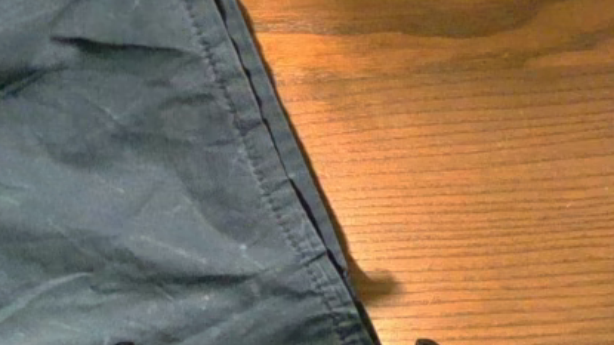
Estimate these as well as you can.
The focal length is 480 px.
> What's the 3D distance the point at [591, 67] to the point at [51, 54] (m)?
The actual distance between the point at [591, 67] and the point at [51, 54] is close to 0.219 metres.
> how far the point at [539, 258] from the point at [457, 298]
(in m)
From the point at [539, 258] to the point at [457, 298] it is 0.037 metres.
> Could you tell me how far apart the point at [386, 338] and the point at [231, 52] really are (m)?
distance from the point at [386, 338] to the point at [231, 52] is roughly 0.140 metres
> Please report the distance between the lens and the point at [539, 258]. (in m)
The estimated depth of the point at [539, 258] from the camera is 0.207 metres.
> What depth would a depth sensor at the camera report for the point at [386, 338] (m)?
The image puts the point at [386, 338] at a depth of 0.211 metres.
